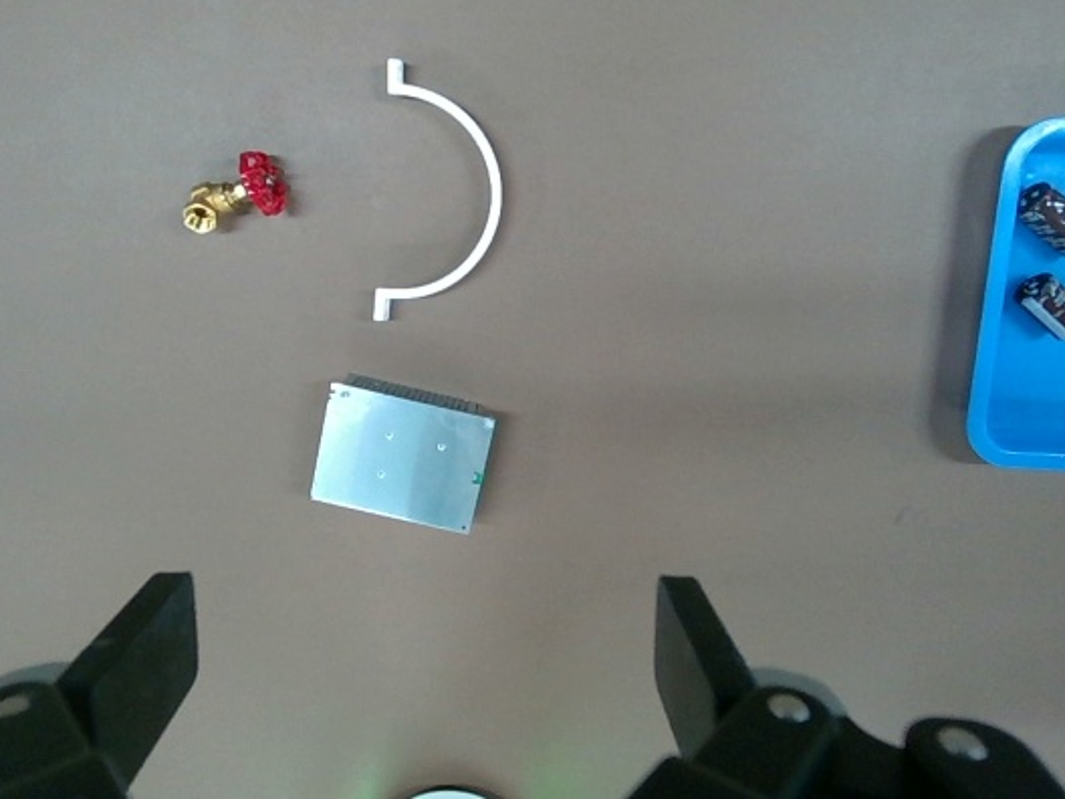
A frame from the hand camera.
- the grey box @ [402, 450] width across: 13.1 centimetres.
